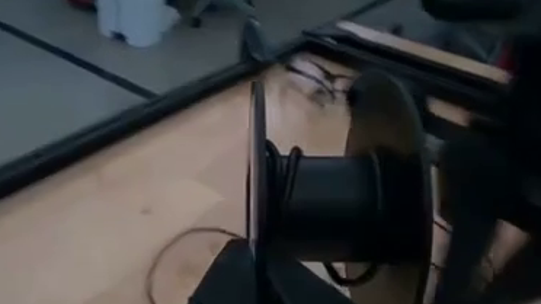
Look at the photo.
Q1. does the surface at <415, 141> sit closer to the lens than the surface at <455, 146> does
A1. Yep

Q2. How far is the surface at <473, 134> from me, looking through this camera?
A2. 20 cm

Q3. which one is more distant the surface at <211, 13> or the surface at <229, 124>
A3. The surface at <211, 13>

